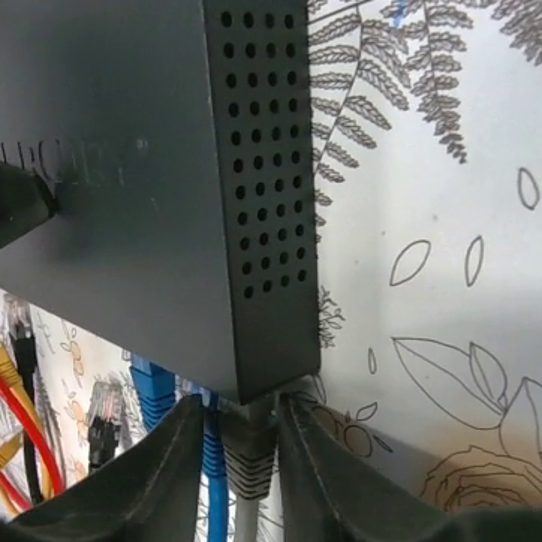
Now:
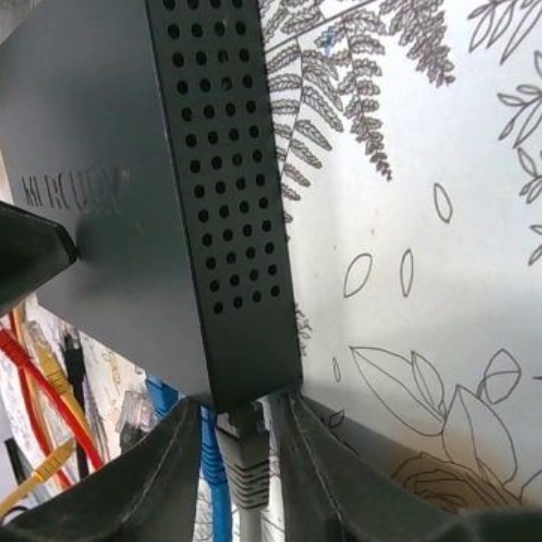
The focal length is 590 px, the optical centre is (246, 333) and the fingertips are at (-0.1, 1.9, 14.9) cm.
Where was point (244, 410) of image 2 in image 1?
[260, 401]
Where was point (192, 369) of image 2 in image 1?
[207, 356]
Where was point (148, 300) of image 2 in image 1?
[156, 281]
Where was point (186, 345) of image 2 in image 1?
[202, 330]
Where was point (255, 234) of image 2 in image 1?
[287, 215]
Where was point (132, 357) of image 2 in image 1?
[121, 341]
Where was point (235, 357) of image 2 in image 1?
[260, 344]
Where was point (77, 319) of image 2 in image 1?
[47, 300]
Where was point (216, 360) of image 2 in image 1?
[242, 346]
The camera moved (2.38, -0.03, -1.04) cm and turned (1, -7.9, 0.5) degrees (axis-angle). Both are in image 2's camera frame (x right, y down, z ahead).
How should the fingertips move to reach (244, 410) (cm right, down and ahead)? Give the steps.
In image 1: (260, 401)
Lens distortion: small
Corrected for the turn = (260, 401) rotated by (-1, 7.9, -0.5) degrees = (343, 412)
Disparity in x = 343 − 244 = 99 px
Pixels from centre = 343 − 246 = 97 px
Depth = (focal length × move right − pixels from centre × move ahead) ÷ disparity = (590 × 2.38 − 97 × (-1.04)) ÷ 99 = (1404.2 − (-100.88)) ÷ 99 = 1505.08 ÷ 99 = 15.2 cm
Right of the camera = (x − centre x) × depth ÷ focal length = (244 − 246) × 15.2 ÷ 590 = -0.1 cm
Down from the camera = (y − centre y) × depth ÷ focal length = (410 − 333) × 15.2 ÷ 590 = 2.0 cm
Offset = (right, down, depth) − fingertips = (-0.1, 2.0, 15.2) − (-0.1, 1.9, 14.9) = (0.0, 0.1, 0.3) cm
Would closing now pinch that exact spot? yes
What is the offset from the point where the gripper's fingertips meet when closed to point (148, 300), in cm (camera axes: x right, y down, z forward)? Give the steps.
In image 1: (156, 281)
Lens distortion: small
Corrected for the turn = (156, 281) rotated by (-1, 7.9, -0.5) degrees = (238, 292)
Disparity in x = 238 − 148 = 90 px
Pixels from centre = 238 − 246 = -8 px
Depth = (focal length × move right − pixels from centre × move ahead) ÷ disparity = (590 × 2.38 − (-8) × (-1.04)) ÷ 90 = (1404.2 − 8.32) ÷ 90 = 1395.88 ÷ 90 = 15.5 cm
Right of the camera = (x − centre x) × depth ÷ focal length = (148 − 246) × 15.5 ÷ 590 = -2.6 cm
Down from the camera = (y − centre y) × depth ÷ focal length = (300 − 333) × 15.5 ÷ 590 = -0.9 cm
Offset = (right, down, depth) − fingertips = (-2.6, -0.9, 15.5) − (-0.1, 1.9, 14.9) = (-2.5, -2.8, 0.6) cm
Would closing now pinch that exact spot? no
